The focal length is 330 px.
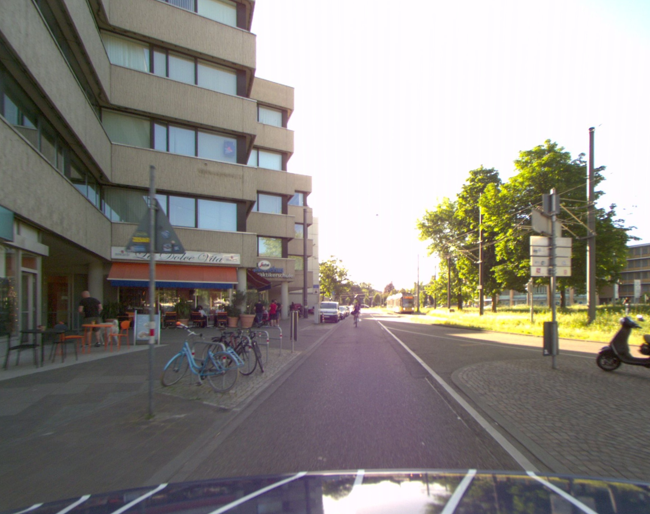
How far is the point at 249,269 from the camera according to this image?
20589mm

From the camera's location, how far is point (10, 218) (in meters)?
8.94

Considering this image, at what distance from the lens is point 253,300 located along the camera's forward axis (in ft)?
63.8

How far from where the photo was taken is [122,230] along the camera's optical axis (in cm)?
1814

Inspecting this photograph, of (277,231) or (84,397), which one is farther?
(277,231)

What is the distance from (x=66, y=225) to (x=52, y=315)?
619 cm

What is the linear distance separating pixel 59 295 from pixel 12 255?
36.1 feet

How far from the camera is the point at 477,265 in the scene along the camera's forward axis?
32153mm

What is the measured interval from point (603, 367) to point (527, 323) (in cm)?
1685

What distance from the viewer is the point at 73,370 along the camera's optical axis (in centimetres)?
799

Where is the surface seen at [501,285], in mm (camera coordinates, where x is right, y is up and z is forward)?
(18272, -2801, 31619)

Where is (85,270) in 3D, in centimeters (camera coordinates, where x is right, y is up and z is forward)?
(-1197, -85, 1845)

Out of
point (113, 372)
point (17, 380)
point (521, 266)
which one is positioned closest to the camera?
point (17, 380)

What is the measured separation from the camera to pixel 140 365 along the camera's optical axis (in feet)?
28.5

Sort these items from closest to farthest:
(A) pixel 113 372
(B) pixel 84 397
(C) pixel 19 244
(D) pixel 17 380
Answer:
(B) pixel 84 397 < (D) pixel 17 380 < (A) pixel 113 372 < (C) pixel 19 244

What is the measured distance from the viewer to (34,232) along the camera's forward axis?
1053 centimetres

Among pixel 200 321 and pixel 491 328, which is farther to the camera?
pixel 491 328

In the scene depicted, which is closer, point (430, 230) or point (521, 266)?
point (521, 266)

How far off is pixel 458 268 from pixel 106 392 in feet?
106

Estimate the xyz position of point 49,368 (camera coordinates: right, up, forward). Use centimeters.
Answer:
(-621, -260, 803)

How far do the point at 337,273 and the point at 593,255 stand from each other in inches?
2501

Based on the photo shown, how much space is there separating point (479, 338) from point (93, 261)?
18876 millimetres

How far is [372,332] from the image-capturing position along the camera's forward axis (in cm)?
1965
